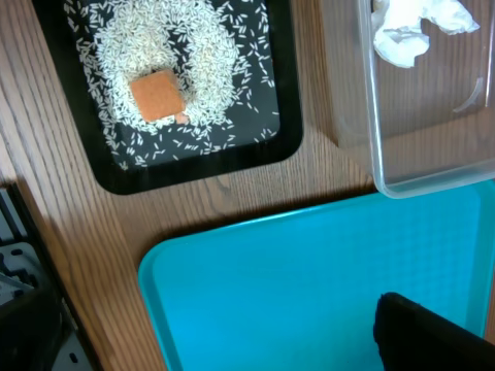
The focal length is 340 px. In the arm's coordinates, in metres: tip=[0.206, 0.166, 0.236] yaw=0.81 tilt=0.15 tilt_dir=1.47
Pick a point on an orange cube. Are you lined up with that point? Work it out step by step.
Orange cube: at (156, 92)
Where the gripper would land: (187, 131)
Error right in the picture ≈ -0.027 m
Error up in the picture ≈ 0.038 m
Picture right, in the arm's axes = (cos(yaw), sin(yaw)) = (cos(0.81), sin(0.81)) = (0.689, 0.724)
Picture up, in the arm's axes = (-sin(yaw), cos(yaw)) = (-0.724, 0.689)
Move = error right * picture right + error up * picture up = -0.027 * (0.689, 0.724) + 0.038 * (-0.724, 0.689) = (-0.046, 0.007) m
Goal = tip + move = (0.206, 0.166) + (-0.046, 0.007) = (0.160, 0.173) m
Distance to move = sqrt((-0.046)^2 + 0.007^2) = 0.047 m
Lined up (within 0.02 m)? 0.047 >= 0.02, so no
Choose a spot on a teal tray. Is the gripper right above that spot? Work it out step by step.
Teal tray: at (263, 288)
Where the gripper would land: (187, 131)
Error right in the picture ≈ 0.085 m
Error up in the picture ≈ -0.188 m
Picture right, in the arm's axes = (cos(yaw), sin(yaw)) = (cos(0.81), sin(0.81)) = (0.689, 0.724)
Picture up, in the arm's axes = (-sin(yaw), cos(yaw)) = (-0.724, 0.689)
Move = error right * picture right + error up * picture up = 0.085 * (0.689, 0.724) + (-0.188) * (-0.724, 0.689) = (0.195, -0.068) m
Goal = tip + move = (0.206, 0.166) + (0.195, -0.068) = (0.401, 0.098) m
Distance to move = sqrt(0.195^2 + (-0.068)^2) = 0.207 m
Lined up (within 0.02 m)? 0.207 >= 0.02, so no
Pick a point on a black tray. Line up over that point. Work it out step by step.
Black tray: at (139, 179)
Where the gripper would land: (187, 131)
Error right in the picture ≈ -0.048 m
Error up in the picture ≈ -0.046 m
Picture right, in the arm's axes = (cos(yaw), sin(yaw)) = (cos(0.81), sin(0.81)) = (0.689, 0.724)
Picture up, in the arm's axes = (-sin(yaw), cos(yaw)) = (-0.724, 0.689)
Move = error right * picture right + error up * picture up = -0.048 * (0.689, 0.724) + (-0.046) * (-0.724, 0.689) = (0.000, -0.066) m
Goal = tip + move = (0.206, 0.166) + (0.000, -0.066) = (0.206, 0.100) m
Distance to move = sqrt(0.000^2 + (-0.066)^2) = 0.066 m
Lined up before the move (within 0.02 m)? 0.066 >= 0.02, so no
